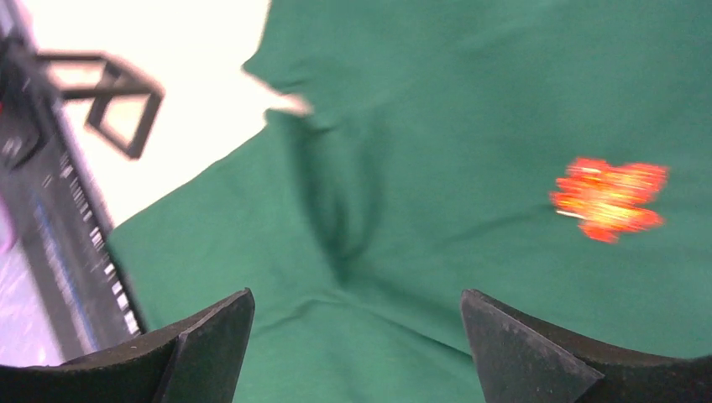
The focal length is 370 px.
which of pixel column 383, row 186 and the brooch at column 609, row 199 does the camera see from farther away pixel column 383, row 186
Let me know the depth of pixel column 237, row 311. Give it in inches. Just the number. 4.9
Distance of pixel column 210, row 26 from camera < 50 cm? yes
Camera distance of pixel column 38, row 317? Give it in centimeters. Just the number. 39.6
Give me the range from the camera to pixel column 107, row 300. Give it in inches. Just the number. 14.1
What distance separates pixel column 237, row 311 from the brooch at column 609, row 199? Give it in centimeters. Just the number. 19.7
